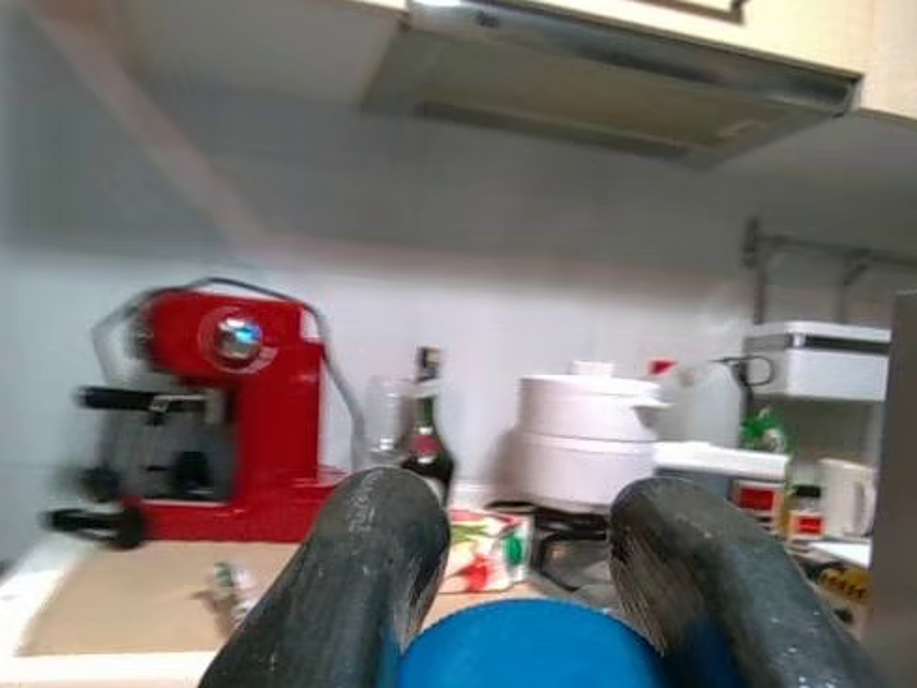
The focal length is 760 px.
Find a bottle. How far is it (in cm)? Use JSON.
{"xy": [430, 458], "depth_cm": 101.1}
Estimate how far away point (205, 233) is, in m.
1.01
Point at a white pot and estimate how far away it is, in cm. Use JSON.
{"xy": [601, 407], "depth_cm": 93.8}
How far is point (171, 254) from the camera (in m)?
1.00
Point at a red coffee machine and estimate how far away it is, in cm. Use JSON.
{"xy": [242, 360], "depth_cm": 83.8}
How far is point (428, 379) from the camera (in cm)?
102.4
